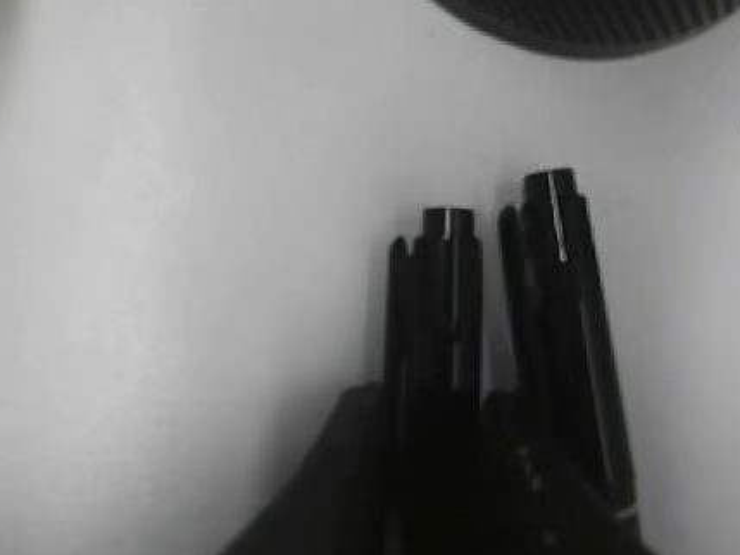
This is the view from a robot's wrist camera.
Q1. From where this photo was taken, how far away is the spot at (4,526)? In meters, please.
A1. 0.123 meters.

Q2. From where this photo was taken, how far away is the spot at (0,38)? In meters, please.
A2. 0.123 meters.

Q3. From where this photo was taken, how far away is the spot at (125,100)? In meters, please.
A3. 0.124 meters.

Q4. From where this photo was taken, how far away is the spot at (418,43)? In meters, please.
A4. 0.128 meters.

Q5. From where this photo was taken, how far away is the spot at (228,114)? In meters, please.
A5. 0.125 meters.

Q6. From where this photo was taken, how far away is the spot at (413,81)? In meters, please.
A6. 0.127 meters.

